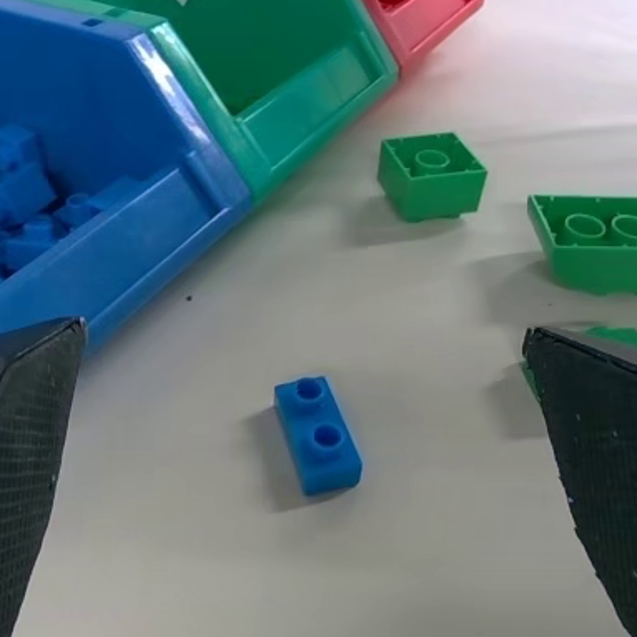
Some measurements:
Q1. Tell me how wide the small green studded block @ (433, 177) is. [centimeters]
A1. 4.2 centimeters

